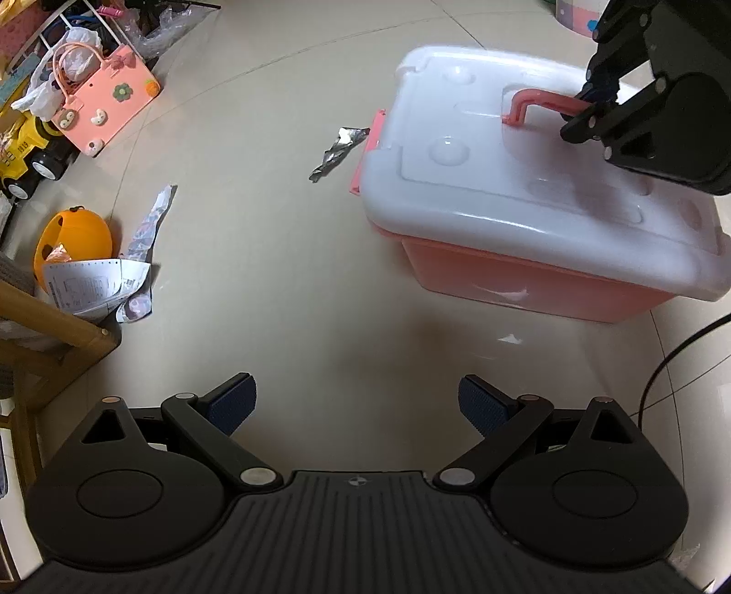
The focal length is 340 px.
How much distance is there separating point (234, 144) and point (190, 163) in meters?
0.092

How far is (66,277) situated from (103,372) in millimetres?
163

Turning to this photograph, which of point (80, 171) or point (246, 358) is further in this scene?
point (80, 171)

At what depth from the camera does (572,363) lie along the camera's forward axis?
0.280 meters

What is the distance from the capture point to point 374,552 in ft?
0.137

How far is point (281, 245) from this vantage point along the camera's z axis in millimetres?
403

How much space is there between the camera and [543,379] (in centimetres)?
28.3

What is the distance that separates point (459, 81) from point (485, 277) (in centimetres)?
15.7

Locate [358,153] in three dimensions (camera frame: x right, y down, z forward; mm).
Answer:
(1, -192, 425)

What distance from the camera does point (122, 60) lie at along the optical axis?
56.6 centimetres

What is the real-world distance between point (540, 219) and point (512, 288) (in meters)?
0.098

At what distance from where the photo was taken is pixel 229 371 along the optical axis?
36.3cm

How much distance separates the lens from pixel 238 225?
1.421 feet

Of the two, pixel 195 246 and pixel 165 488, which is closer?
pixel 165 488

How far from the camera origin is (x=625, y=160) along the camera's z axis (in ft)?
0.319

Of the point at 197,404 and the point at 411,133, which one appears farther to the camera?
the point at 411,133

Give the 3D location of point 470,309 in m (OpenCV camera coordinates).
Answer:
(0.111, 0.012, 0.324)
